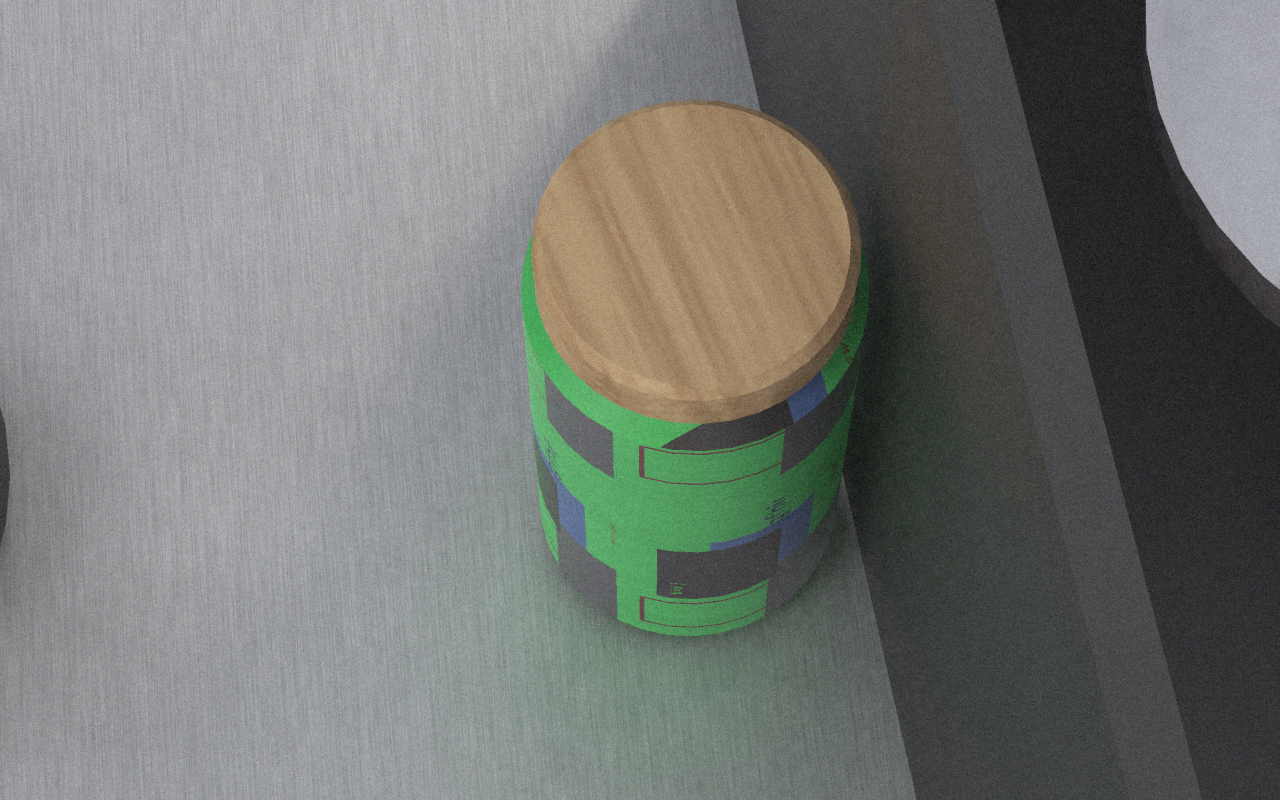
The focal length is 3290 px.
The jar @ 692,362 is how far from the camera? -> 569 millimetres
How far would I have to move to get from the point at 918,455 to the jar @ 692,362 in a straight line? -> 50 millimetres
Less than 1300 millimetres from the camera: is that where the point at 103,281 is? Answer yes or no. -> yes
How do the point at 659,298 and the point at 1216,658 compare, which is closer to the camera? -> the point at 659,298
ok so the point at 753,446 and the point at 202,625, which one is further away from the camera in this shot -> the point at 202,625
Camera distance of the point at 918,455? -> 593 millimetres
